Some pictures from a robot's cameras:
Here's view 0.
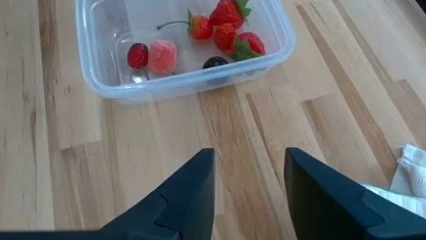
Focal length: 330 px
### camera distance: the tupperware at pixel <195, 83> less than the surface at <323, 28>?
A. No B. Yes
B

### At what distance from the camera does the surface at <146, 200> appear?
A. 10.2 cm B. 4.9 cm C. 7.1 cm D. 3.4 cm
C

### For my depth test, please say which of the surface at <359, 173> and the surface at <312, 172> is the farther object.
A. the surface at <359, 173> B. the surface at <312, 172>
A

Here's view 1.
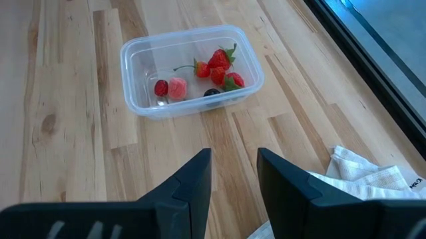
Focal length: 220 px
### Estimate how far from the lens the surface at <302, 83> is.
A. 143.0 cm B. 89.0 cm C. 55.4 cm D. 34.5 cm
D

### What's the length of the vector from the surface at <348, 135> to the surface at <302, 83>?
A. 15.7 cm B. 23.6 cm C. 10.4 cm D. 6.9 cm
C

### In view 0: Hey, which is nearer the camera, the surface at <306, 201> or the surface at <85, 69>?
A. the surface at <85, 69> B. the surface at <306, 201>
B

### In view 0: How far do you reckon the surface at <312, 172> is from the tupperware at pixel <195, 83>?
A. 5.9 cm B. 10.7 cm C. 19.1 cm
C

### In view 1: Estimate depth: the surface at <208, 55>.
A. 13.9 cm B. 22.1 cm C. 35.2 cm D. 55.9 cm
C

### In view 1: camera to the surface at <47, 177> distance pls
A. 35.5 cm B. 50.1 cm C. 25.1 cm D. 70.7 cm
C

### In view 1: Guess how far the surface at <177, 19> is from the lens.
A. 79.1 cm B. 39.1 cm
B

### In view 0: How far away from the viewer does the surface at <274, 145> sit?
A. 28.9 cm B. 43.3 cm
A

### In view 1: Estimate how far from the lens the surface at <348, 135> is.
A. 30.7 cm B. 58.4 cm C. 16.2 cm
A

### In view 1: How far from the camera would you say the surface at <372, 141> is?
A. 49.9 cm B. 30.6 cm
B

